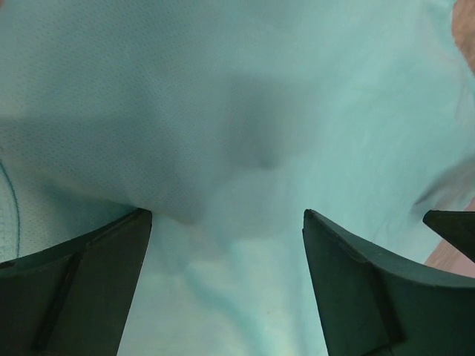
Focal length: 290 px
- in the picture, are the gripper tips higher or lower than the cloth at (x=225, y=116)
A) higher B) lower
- B)
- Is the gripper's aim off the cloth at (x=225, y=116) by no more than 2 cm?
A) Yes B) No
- B)
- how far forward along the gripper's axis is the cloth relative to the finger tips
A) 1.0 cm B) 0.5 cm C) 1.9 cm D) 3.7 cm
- D)
